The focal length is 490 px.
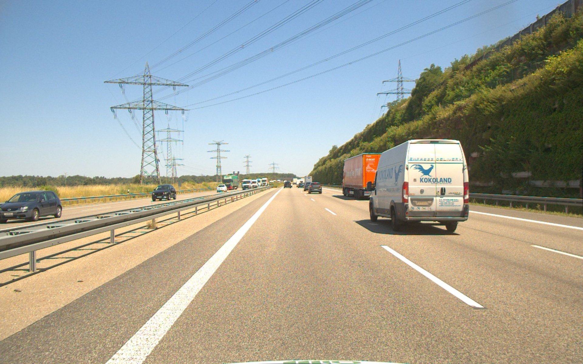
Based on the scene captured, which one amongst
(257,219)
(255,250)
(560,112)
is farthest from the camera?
(560,112)

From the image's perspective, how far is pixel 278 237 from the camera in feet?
45.0

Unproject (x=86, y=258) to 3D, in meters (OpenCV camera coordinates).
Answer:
(-4.38, 1.58, 10.26)

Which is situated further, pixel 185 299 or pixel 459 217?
pixel 459 217

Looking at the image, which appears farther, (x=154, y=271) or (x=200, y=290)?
(x=154, y=271)

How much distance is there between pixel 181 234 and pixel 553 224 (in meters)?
13.2

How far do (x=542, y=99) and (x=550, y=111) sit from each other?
1.13 metres

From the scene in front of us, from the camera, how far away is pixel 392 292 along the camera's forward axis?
6.96m

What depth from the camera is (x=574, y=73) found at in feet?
94.4

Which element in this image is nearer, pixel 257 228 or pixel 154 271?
pixel 154 271

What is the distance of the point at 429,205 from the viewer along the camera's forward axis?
13382 mm

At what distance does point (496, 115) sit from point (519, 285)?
119 feet

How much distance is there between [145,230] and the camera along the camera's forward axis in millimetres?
16109

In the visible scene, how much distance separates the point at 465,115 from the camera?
4788 cm

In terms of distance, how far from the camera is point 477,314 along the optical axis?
227 inches

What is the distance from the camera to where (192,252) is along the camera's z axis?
10712mm

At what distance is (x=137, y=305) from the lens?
6.05 meters

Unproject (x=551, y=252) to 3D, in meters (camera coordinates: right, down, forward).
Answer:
(5.63, 1.55, 10.82)

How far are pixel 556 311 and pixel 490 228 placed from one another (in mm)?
11173

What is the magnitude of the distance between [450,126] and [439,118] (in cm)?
467

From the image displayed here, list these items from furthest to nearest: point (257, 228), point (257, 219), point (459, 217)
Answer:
point (257, 219)
point (257, 228)
point (459, 217)

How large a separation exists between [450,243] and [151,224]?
9685mm

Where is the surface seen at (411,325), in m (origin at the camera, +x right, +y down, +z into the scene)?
(1.26, 1.53, 5.39)
